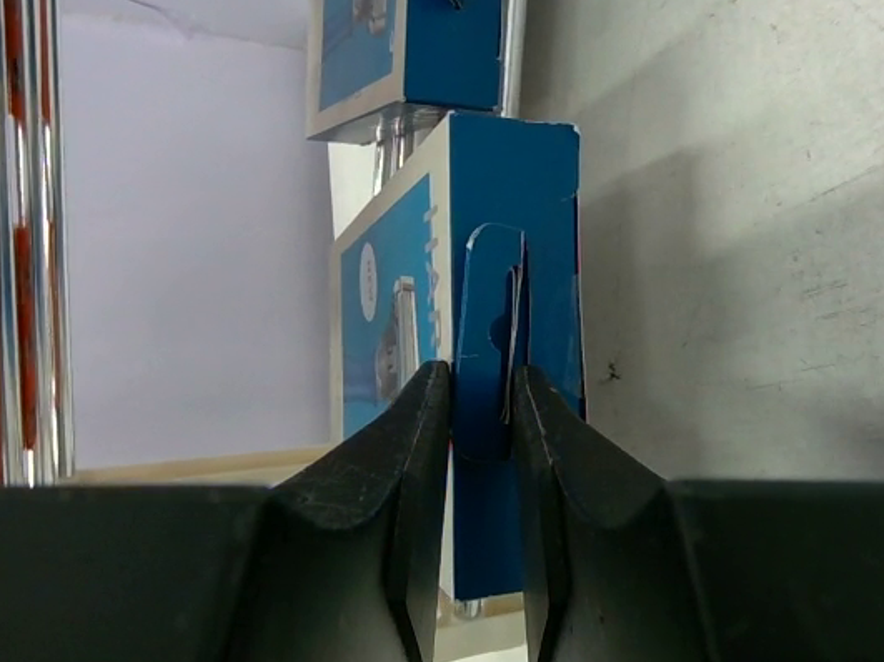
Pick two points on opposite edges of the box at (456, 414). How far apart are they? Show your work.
True size ≈ 10.7 cm
Opposite edges: (456, 113), (456, 597)
Size in the image = 597 - 113 = 484 px
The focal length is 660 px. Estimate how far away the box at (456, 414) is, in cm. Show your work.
Distance = focal length * true size / size in the image = 660 * 10.7 / 484 = 14.6 cm
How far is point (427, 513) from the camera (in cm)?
8.8
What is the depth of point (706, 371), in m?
0.175
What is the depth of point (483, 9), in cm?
21.2
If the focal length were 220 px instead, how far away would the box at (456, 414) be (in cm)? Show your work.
Distance = focal length * true size / size in the image = 220 * 10.7 / 484 = 4.9 cm
